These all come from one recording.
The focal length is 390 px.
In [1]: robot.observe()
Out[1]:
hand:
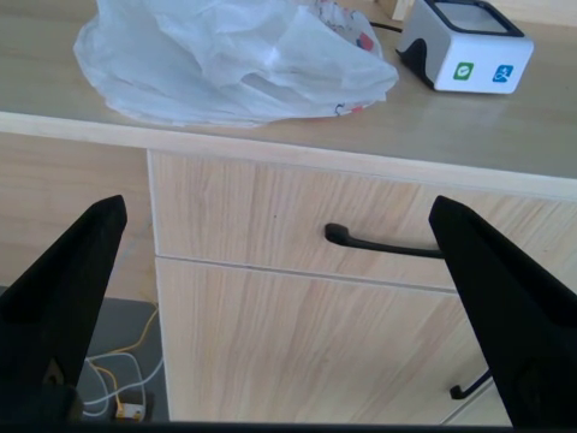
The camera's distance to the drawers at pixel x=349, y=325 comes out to 0.46 metres.
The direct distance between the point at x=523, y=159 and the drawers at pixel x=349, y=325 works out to 0.24 metres.
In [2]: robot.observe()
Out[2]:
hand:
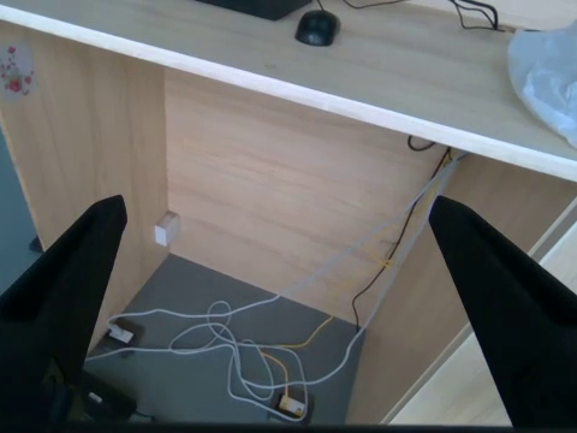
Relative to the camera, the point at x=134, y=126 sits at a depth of 0.89 metres.
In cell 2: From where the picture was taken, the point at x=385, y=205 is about 1.01 metres away.
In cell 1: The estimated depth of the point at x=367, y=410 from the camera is 0.62 metres.
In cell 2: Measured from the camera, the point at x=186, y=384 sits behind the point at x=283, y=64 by 0.70 metres.
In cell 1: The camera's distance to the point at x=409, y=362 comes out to 0.52 metres.
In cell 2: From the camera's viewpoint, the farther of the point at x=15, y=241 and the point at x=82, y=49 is the point at x=15, y=241.
